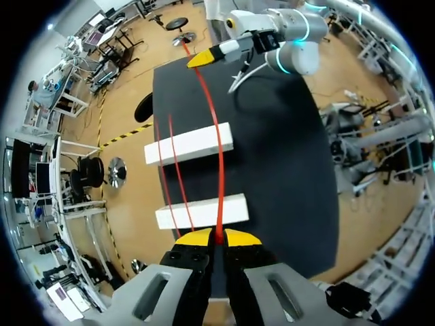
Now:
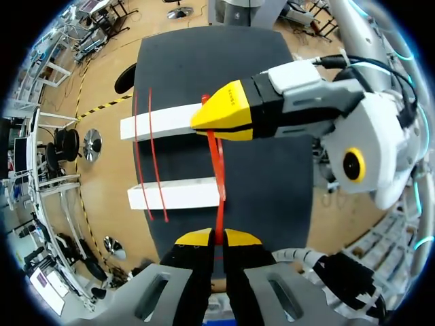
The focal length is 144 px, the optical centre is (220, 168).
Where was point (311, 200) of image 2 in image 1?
[337, 205]
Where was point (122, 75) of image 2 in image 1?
[140, 105]
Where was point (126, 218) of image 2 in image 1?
[153, 240]
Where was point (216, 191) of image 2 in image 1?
[244, 206]
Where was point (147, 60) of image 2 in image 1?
[162, 88]
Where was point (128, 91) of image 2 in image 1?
[148, 119]
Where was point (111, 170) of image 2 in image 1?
[137, 195]
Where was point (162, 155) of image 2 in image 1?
[188, 177]
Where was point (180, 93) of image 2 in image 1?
[198, 117]
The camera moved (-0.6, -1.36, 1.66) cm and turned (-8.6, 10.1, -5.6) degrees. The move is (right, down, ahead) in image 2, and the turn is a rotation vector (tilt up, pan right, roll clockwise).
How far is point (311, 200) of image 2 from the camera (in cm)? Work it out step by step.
Match in image 1: (337, 205)
Lens distortion: too large to triangulate
Estimated depth ≈ 52.3 cm
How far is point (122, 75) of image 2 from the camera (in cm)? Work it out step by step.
Match in image 1: (140, 105)
Lens distortion: too large to triangulate
Estimated depth ≈ 51.7 cm
